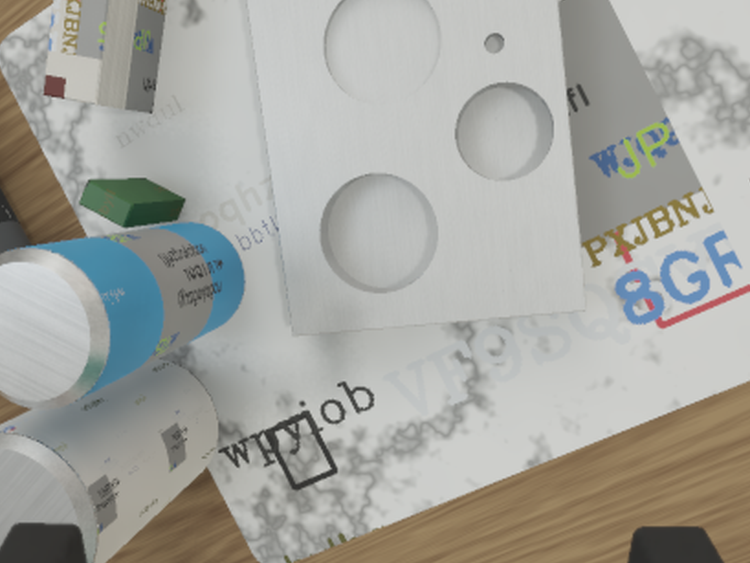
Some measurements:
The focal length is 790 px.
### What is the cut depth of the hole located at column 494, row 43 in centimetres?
0.7 cm

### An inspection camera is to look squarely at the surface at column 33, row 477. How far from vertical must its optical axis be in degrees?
0 deg

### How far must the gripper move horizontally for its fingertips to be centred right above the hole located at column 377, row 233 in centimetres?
4.7 cm

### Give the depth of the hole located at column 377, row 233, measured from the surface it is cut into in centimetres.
1.6 cm

